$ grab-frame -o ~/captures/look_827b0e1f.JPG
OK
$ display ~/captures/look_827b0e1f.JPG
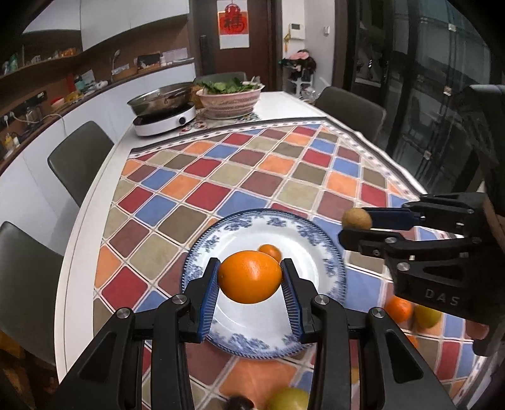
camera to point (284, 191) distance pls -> roughly 363 mm
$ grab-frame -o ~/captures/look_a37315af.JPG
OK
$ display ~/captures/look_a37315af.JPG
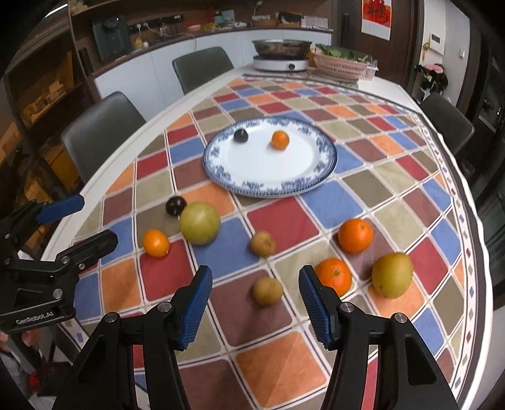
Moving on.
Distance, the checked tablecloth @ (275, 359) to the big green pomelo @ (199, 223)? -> roughly 160 mm
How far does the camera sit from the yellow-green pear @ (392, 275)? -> roughly 146 mm
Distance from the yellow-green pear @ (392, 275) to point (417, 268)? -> roughly 89 mm
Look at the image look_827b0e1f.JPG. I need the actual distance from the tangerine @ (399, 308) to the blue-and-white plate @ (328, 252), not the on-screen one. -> roughly 132 mm
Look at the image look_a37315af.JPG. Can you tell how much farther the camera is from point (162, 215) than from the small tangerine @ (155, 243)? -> roughly 53 mm
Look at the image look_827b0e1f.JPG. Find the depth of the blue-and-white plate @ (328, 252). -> roughly 257 mm
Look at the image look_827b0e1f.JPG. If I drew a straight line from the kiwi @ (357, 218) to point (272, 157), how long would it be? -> roughly 352 mm
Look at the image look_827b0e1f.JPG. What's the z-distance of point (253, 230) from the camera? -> roughly 298 mm
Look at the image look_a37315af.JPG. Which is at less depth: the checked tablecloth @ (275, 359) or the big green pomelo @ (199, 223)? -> the checked tablecloth
